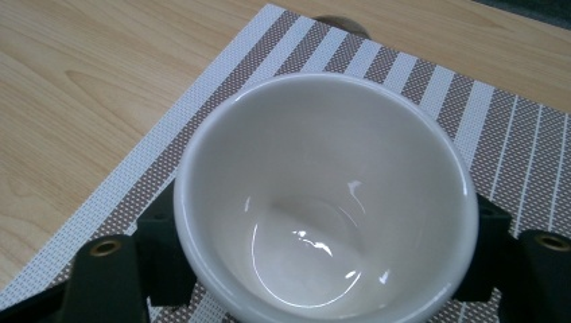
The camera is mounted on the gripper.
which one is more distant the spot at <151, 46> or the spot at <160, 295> The spot at <151, 46>.
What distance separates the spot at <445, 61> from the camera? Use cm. Around 17.5 cm.
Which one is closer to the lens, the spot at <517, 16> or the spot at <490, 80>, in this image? The spot at <490, 80>.
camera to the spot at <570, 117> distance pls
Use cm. Around 15.6 cm.
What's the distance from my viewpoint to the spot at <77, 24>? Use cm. Around 18.8 cm.
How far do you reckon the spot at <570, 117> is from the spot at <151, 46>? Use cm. Around 24.1 cm.
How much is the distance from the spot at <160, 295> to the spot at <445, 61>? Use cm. Around 18.9 cm.
